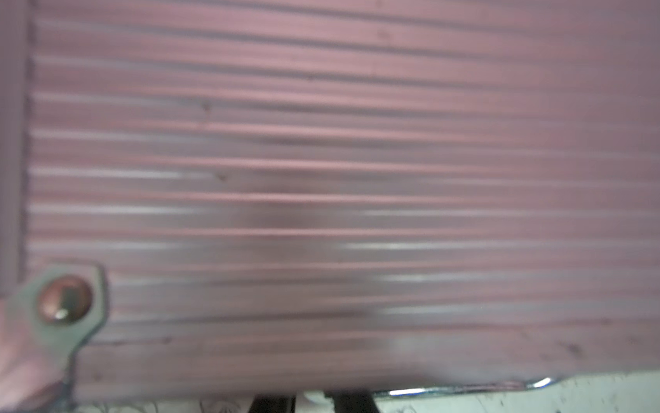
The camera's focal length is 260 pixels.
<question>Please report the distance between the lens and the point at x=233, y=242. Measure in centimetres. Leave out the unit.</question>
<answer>4.7</answer>
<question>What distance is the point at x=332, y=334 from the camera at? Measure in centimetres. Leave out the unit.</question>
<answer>5.0</answer>
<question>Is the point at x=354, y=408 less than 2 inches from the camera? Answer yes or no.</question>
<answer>no</answer>
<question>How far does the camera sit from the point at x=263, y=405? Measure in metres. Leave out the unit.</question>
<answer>0.065</answer>
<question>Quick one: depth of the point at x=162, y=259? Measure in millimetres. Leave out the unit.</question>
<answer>46</answer>
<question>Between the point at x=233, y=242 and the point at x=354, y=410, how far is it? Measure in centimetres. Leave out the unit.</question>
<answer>5.2</answer>
